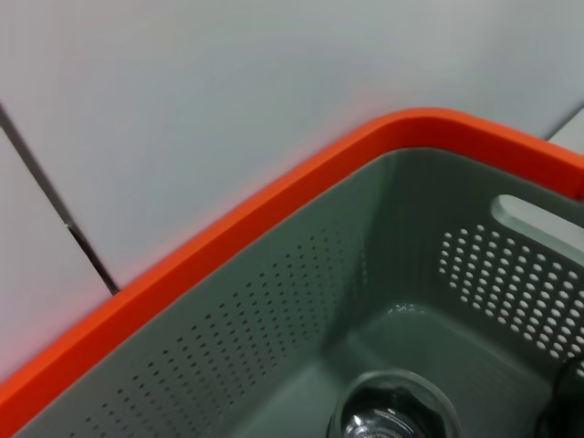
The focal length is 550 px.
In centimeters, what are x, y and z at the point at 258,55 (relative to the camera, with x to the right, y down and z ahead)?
(-1.3, -7.7, 25.7)

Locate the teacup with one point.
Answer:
(391, 417)

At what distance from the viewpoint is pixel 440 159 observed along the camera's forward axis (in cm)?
34.4

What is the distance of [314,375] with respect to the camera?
0.435 m

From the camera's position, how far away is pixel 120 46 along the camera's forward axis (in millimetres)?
214

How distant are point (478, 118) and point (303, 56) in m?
0.114

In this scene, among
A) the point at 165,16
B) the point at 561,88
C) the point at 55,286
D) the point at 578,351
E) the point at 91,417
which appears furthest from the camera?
the point at 561,88

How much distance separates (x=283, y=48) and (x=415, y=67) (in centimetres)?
11.5

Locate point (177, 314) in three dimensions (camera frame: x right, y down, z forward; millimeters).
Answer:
(-59, 50, 304)

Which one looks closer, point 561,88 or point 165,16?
point 165,16

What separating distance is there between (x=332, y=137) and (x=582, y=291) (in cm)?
17.6

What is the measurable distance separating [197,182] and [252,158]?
0.110 feet

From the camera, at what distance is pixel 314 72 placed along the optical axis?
0.942 feet

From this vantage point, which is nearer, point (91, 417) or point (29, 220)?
point (29, 220)

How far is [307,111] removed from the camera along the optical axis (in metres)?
0.300

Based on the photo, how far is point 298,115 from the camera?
0.973 ft

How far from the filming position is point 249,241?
12.27 inches

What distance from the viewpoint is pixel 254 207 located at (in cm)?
30.2

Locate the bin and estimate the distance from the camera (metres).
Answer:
(273,347), 0.392 metres
